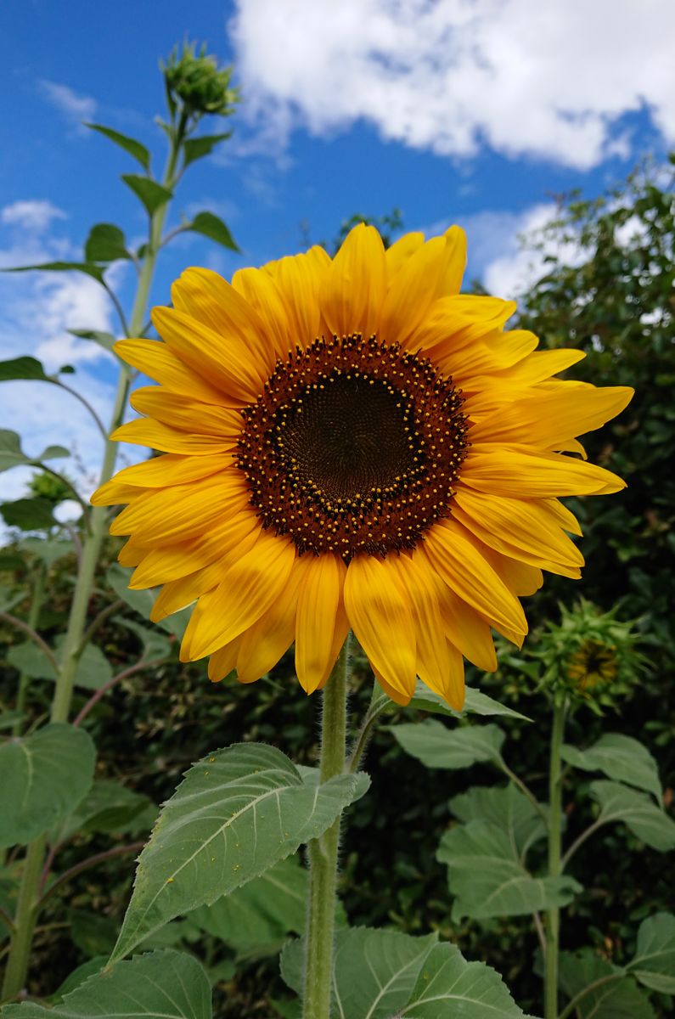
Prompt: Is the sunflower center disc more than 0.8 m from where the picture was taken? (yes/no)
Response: No

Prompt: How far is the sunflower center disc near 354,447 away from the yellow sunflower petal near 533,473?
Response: 0.085 m

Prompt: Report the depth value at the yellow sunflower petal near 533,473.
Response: 0.430 m

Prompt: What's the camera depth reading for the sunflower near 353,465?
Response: 0.470 m

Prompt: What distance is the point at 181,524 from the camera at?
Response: 0.430 m

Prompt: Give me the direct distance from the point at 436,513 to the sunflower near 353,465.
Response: 0.046 m

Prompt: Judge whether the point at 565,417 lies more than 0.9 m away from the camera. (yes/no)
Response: No

